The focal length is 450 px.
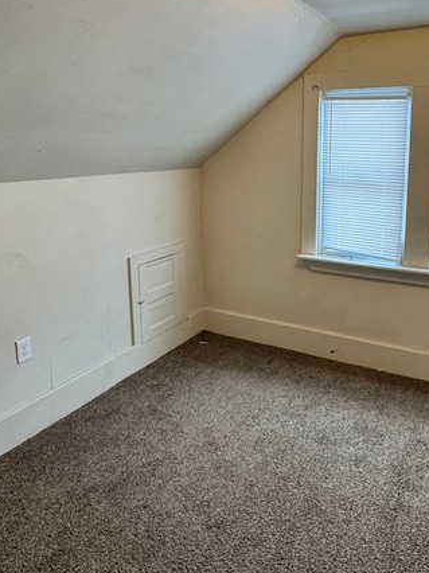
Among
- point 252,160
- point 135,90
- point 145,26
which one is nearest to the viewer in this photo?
point 145,26

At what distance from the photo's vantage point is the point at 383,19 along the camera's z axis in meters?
2.15

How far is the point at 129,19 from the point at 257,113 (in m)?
1.49

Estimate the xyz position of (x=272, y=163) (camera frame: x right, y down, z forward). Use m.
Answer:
(0.40, -0.86, 2.96)

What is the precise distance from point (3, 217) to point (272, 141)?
5.44ft

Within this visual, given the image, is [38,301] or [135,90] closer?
[135,90]

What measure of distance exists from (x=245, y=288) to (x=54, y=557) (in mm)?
1961

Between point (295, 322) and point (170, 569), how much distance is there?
178 centimetres

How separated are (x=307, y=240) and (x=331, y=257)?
0.20 m

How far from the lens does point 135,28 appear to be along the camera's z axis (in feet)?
5.36

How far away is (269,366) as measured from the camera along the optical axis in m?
3.08

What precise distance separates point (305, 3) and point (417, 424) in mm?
2216

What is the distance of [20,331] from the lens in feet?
7.90

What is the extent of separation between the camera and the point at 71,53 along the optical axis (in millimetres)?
1618

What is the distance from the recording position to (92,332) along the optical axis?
9.08 feet

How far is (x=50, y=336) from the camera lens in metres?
2.55

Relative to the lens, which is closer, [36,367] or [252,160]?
[36,367]

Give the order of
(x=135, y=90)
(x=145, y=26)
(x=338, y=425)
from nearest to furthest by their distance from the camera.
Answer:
1. (x=145, y=26)
2. (x=135, y=90)
3. (x=338, y=425)

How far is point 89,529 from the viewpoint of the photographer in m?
1.95

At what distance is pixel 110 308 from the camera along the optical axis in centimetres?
285

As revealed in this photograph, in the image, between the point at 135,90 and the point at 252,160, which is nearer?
the point at 135,90

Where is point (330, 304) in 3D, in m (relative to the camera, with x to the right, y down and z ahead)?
(0.80, 0.10, 3.02)

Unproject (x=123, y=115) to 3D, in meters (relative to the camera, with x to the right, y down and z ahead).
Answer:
(-0.43, -0.84, 2.16)
